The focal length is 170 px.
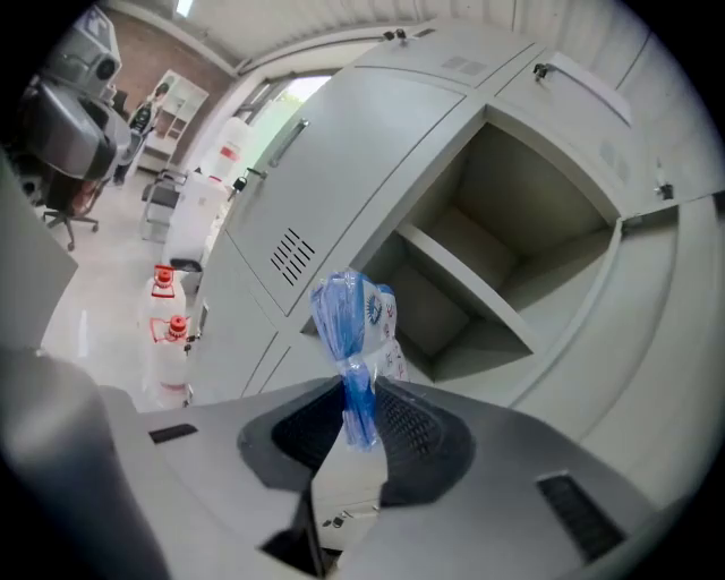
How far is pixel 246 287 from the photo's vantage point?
269 millimetres

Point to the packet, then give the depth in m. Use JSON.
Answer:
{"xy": [348, 314], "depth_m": 0.111}

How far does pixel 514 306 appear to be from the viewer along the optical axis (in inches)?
11.89

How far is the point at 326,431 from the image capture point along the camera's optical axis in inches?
3.35

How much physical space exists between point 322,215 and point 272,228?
3.79 inches

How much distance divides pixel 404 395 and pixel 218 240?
0.45 meters

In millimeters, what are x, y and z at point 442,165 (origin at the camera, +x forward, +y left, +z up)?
(173, -99, 156)

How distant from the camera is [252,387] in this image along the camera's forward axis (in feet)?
0.90

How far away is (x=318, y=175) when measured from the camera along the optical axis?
0.21m

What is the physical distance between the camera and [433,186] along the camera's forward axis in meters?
0.20

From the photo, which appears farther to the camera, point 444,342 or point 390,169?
point 444,342

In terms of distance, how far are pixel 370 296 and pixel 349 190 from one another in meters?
0.15

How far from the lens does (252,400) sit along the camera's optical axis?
0.200 ft

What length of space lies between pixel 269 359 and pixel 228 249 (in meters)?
0.24

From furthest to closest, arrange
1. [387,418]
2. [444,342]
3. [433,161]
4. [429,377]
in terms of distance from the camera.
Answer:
1. [444,342]
2. [429,377]
3. [433,161]
4. [387,418]

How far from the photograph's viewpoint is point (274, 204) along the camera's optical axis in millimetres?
244

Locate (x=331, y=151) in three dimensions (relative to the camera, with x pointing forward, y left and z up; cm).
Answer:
(20.6, 4.5, 20.5)

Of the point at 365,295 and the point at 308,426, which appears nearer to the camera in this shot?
the point at 308,426
